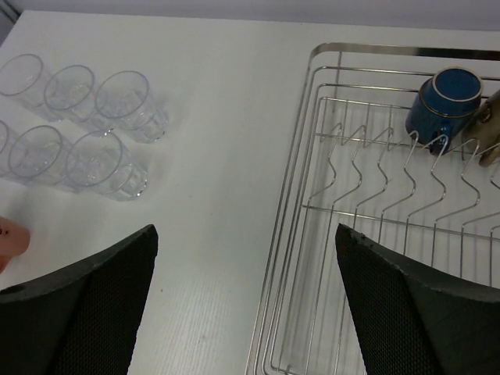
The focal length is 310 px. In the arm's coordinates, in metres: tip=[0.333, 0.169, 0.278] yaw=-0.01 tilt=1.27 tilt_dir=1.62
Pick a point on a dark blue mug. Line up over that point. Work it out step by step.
Dark blue mug: at (447, 101)
Where the gripper would land: (281, 283)
Gap right in the picture ≈ 0.198 m
Gap up in the picture ≈ 0.178 m
Picture right, in the arm's axes = (cos(yaw), sin(yaw)) = (cos(-0.01), sin(-0.01)) = (1.000, -0.010)
Picture up, in the arm's axes = (-sin(yaw), cos(yaw)) = (0.010, 1.000)
Move = gap right * picture right + gap up * picture up = 0.198 * (1.000, -0.010) + 0.178 * (0.010, 1.000) = (0.200, 0.176) m
Goal = tip + move = (0.333, 0.169) + (0.200, 0.176) = (0.533, 0.345) m
Length of the move = sqrt(0.200^2 + 0.176^2) = 0.266 m
Lined up before the move (within 0.02 m)? 0.266 >= 0.02, so no
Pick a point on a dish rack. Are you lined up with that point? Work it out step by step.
Dish rack: at (356, 172)
Where the gripper would land: (281, 283)
Gap right in the picture ≈ 0.112 m
Gap up in the picture ≈ 0.146 m
Picture right, in the arm's axes = (cos(yaw), sin(yaw)) = (cos(-0.01), sin(-0.01)) = (1.000, -0.010)
Picture up, in the arm's axes = (-sin(yaw), cos(yaw)) = (0.010, 1.000)
Move = gap right * picture right + gap up * picture up = 0.112 * (1.000, -0.010) + 0.146 * (0.010, 1.000) = (0.113, 0.145) m
Goal = tip + move = (0.333, 0.169) + (0.113, 0.145) = (0.446, 0.314) m
Length of the move = sqrt(0.113^2 + 0.145^2) = 0.184 m
Lined up (within 0.02 m)? 0.184 >= 0.02, so no
